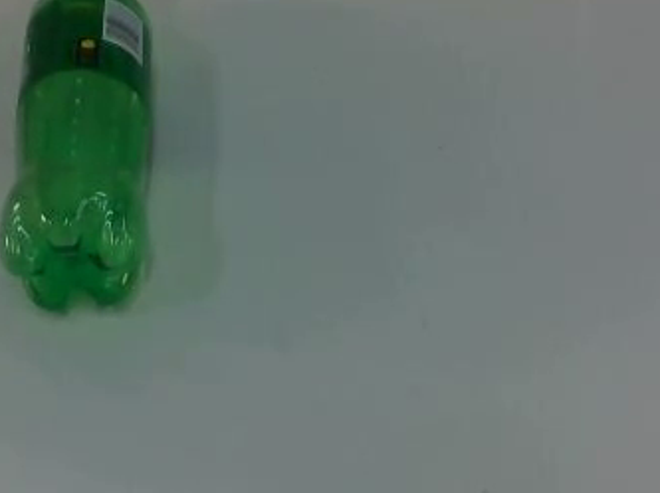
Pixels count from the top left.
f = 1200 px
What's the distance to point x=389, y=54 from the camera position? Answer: 0.650 metres
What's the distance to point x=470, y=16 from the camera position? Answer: 0.676 metres
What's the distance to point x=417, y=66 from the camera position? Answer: 0.644 metres
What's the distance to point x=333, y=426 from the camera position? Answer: 0.475 metres
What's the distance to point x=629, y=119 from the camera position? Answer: 0.617 metres
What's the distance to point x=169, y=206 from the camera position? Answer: 0.562 metres
